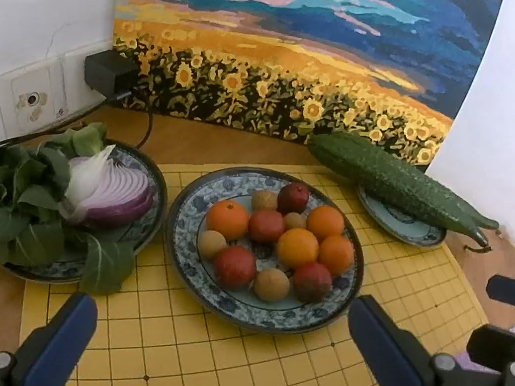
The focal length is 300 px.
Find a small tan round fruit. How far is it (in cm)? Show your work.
Position in the image: (271, 285)
Opposite edges: (271, 268), (271, 301)
Apparent size = 301 − 268 = 33 px
True size ≈ 2.5 cm
Depth = focal length × true size ÷ apparent size = 300 × 2.5 ÷ 33 = 22.7 cm
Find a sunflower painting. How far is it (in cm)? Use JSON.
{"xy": [290, 5], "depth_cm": 28.9}
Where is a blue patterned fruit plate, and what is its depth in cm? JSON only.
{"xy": [287, 316], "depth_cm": 21.6}
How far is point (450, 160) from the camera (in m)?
0.383
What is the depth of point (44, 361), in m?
0.066
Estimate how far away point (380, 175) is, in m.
0.306
